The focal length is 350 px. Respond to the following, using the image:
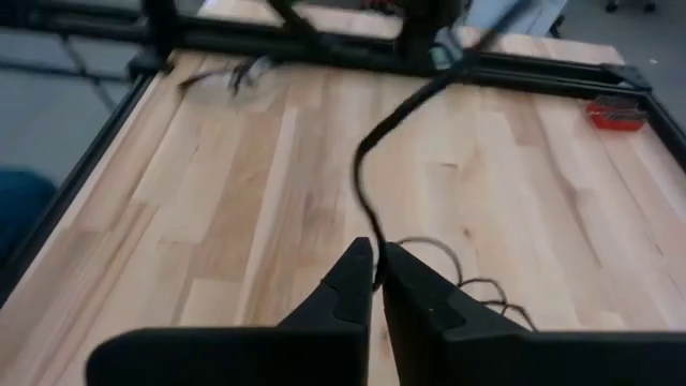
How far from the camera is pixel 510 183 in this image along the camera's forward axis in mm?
413

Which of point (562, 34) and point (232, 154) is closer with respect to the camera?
point (232, 154)

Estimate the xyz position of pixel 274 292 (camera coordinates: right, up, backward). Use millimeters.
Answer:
(-61, -86, -306)

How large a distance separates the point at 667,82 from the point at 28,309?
296.0 centimetres

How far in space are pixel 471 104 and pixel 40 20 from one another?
62.8cm

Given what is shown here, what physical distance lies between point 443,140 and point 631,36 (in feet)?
9.480

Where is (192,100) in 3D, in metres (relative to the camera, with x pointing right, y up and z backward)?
(-0.196, 0.122, -0.446)

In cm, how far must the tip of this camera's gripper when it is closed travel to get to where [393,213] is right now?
26.4

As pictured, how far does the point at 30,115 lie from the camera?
1.393 metres

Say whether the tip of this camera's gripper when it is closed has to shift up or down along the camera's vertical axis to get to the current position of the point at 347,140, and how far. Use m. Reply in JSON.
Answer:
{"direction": "up", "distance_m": 0.085}

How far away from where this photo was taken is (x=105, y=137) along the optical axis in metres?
0.394

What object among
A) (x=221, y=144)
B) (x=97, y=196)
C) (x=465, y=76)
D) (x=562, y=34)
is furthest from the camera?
(x=562, y=34)

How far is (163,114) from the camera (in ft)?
1.397

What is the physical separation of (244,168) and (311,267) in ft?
0.462

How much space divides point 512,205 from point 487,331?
376 millimetres

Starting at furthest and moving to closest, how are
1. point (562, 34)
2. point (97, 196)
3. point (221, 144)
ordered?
point (562, 34)
point (221, 144)
point (97, 196)

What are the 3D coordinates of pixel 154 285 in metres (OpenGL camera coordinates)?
(-0.164, -0.079, -0.298)

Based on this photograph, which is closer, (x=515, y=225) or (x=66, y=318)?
(x=66, y=318)

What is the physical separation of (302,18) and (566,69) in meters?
0.424

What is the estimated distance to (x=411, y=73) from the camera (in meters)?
0.522

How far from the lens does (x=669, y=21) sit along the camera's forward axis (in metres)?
2.593

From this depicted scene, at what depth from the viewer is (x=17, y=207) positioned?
480 millimetres

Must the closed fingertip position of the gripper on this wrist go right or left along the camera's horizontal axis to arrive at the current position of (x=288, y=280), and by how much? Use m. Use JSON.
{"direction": "left", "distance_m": 0.061}

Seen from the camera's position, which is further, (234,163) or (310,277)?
(234,163)

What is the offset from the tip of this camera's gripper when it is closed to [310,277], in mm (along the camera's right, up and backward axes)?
(-42, -57, -209)

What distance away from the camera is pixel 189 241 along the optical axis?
1.071 ft

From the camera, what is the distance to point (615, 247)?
372 mm
